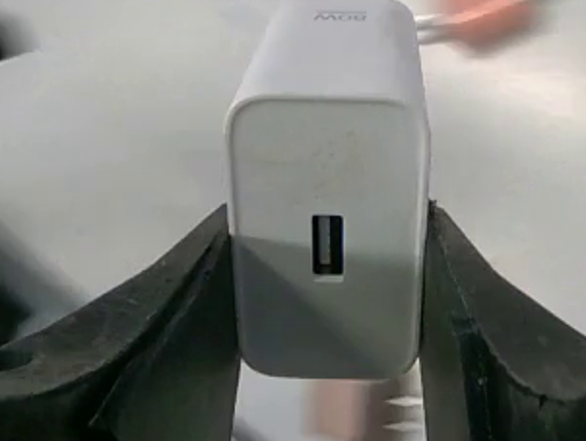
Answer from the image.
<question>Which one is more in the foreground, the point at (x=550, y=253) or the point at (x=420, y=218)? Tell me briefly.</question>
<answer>The nearer one is the point at (x=420, y=218).</answer>
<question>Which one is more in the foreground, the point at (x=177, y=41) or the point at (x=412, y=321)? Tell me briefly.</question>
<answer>The nearer one is the point at (x=412, y=321).</answer>
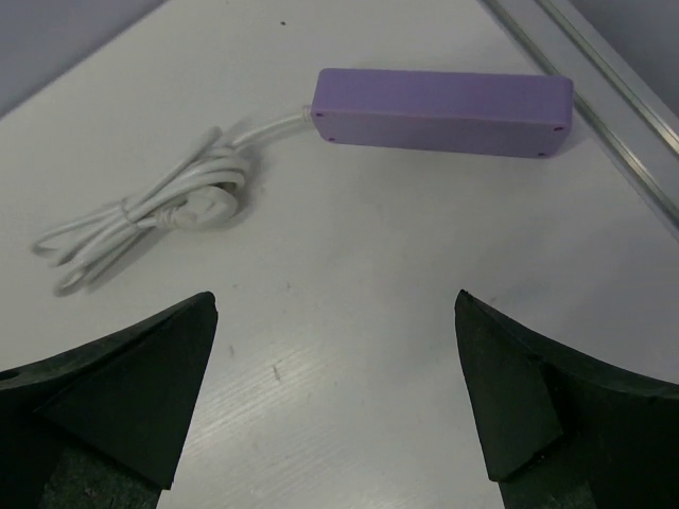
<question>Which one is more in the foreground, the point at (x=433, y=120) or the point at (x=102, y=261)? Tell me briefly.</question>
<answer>The nearer one is the point at (x=433, y=120).</answer>
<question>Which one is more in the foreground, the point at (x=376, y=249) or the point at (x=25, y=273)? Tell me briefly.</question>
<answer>The nearer one is the point at (x=376, y=249).</answer>
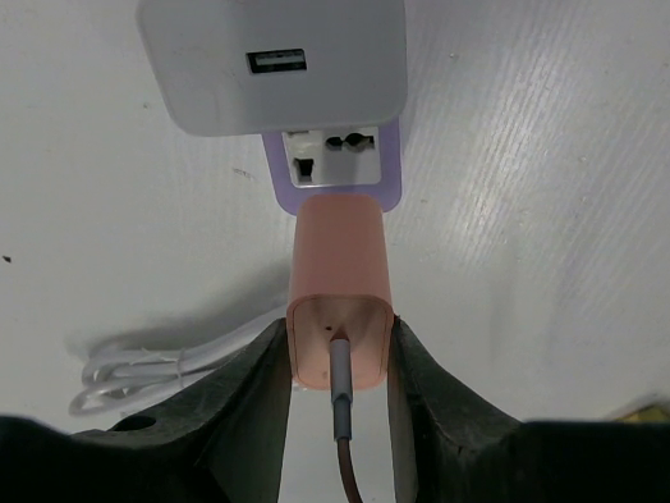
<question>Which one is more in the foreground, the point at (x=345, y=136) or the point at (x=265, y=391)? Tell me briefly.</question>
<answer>The nearer one is the point at (x=265, y=391).</answer>
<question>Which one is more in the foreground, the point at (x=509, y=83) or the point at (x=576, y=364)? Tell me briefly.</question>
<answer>The nearer one is the point at (x=509, y=83).</answer>
